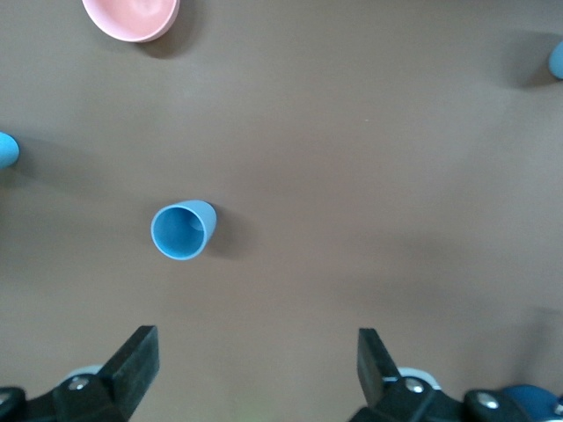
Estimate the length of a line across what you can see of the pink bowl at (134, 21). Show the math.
True size ≈ 11.2 cm
Opposite edges: (93, 21), (173, 21)
Apparent size = 173 − 93 = 80 px
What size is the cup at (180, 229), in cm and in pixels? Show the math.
True size ≈ 8.7 cm
Opposite edges: (151, 229), (214, 229)
Apparent size = 214 − 151 = 63 px
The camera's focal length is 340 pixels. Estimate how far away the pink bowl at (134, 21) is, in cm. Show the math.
Distance from the camera = focal length × true size / apparent size = 340 × 11.2 / 80 = 47.6 cm
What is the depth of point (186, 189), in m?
0.568
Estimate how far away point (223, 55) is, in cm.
51.9
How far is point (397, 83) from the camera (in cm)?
51.2
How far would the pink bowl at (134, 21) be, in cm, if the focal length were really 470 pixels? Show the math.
Distance from the camera = focal length × true size / apparent size = 470 × 11.2 / 80 = 65.8 cm
